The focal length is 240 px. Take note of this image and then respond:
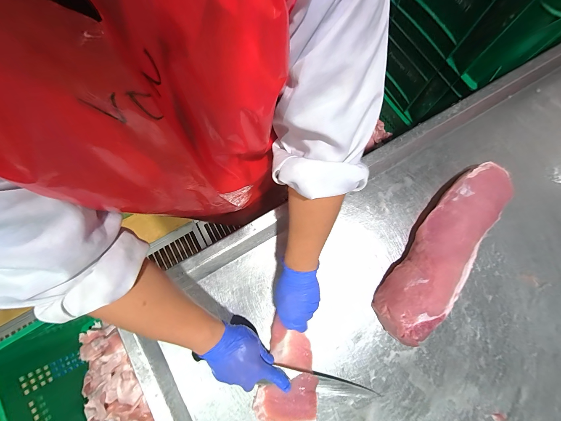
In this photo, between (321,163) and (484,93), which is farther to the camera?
(484,93)

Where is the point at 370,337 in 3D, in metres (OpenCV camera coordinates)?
(0.181, 0.257, 0.477)

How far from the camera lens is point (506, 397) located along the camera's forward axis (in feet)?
1.494

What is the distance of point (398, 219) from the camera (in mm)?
522

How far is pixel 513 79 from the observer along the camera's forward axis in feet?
1.869

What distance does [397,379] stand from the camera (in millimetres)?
461

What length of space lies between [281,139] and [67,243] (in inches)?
10.46

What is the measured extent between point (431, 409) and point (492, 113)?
2.225 feet

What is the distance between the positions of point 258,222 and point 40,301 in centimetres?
33.1

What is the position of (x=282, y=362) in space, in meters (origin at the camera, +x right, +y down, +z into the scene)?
(0.004, 0.294, 0.457)

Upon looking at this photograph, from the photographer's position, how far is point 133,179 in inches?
8.82

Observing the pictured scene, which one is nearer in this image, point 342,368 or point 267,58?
point 267,58

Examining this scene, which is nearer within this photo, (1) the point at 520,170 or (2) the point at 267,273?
(2) the point at 267,273

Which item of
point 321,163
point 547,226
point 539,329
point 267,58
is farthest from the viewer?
point 547,226

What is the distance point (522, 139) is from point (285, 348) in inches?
28.82

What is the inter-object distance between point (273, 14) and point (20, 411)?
0.938 metres

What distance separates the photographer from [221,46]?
0.160 metres

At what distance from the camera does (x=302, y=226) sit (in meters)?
0.349

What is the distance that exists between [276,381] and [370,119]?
1.517 feet

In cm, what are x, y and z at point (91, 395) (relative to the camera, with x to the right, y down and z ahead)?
(-53.7, 52.5, 67.1)

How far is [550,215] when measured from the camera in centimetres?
53.5

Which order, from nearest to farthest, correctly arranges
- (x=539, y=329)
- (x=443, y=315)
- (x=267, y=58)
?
(x=267, y=58)
(x=443, y=315)
(x=539, y=329)

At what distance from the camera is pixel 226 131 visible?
0.227 metres
